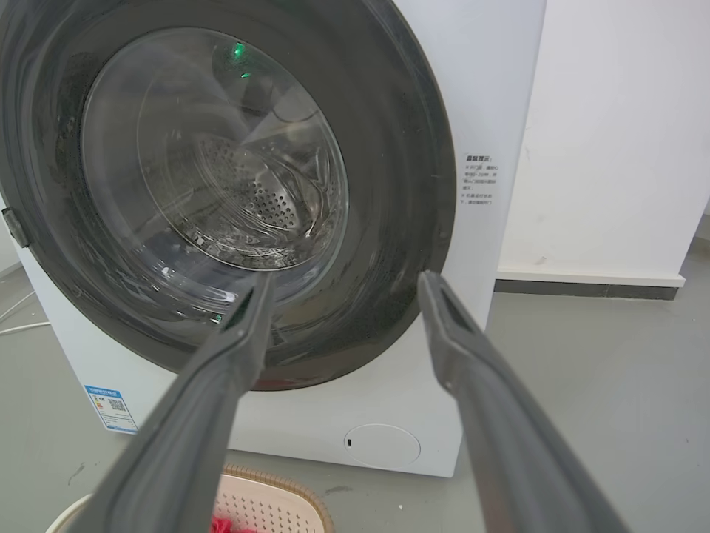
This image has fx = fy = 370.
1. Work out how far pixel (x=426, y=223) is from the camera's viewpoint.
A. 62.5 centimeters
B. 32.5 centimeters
B
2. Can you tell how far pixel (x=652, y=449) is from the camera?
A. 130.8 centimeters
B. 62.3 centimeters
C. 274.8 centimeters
B
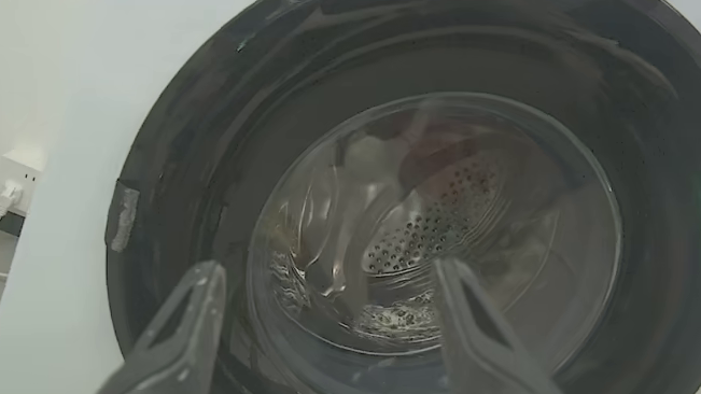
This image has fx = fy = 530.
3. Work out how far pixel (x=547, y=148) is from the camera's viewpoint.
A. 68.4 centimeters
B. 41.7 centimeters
B
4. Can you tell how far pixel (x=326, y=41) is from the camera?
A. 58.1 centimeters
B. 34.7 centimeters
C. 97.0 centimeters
B
